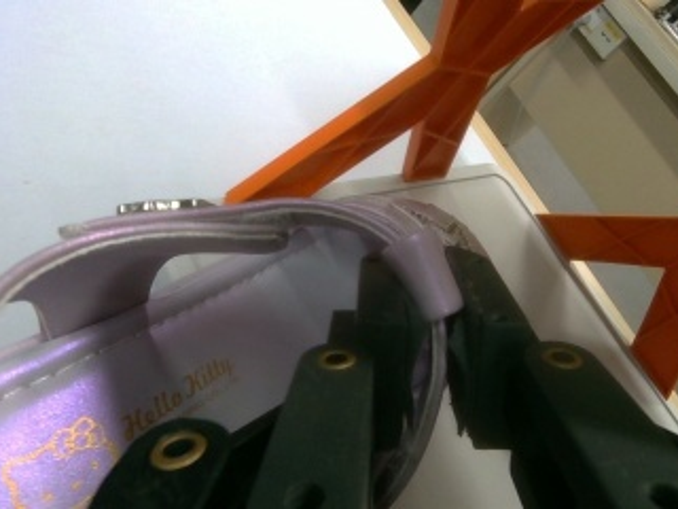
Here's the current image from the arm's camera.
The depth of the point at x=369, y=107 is 16.7 centimetres.
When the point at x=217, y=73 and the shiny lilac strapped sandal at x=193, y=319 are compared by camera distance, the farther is the point at x=217, y=73.
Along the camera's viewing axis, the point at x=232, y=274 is 15.8 centimetres out.
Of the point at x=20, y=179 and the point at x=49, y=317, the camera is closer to the point at x=49, y=317.
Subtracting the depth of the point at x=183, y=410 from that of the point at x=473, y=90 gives 7.7 centimetres.
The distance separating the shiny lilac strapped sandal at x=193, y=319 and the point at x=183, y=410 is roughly 3.2 centimetres.
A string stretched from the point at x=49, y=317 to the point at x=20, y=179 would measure 7.4 centimetres.
